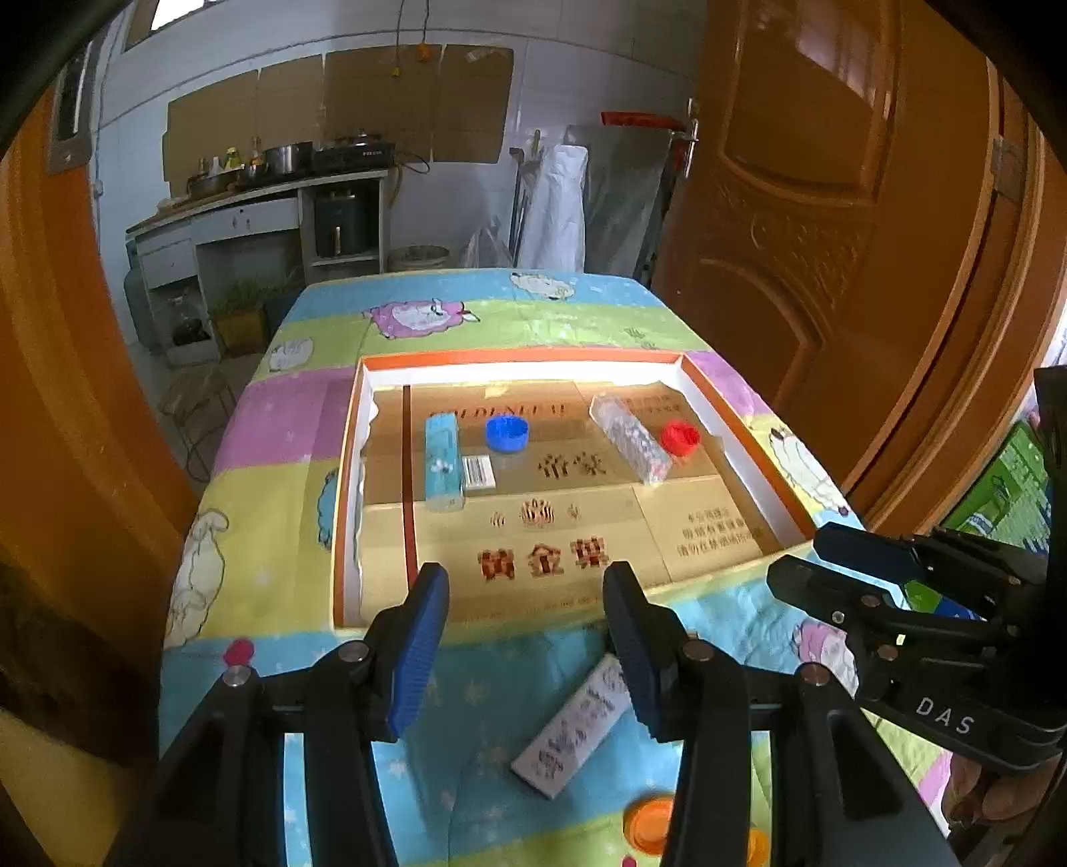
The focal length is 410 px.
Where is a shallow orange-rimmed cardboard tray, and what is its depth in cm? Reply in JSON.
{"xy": [527, 549], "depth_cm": 23.3}
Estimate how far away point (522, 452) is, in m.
0.283
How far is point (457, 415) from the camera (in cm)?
31.1
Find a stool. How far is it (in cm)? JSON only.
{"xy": [201, 383], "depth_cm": 90.0}
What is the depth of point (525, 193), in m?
1.406
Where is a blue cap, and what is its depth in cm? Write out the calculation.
Position in the image: (505, 431)
Edge pixels: (485, 433), (528, 433)
Span in the image = 528 - 485 = 43 px
Physical span ≈ 3.1 cm
Depth = focal length · physical span / span in the image = 410 · 3.1 / 43 = 29.6 cm
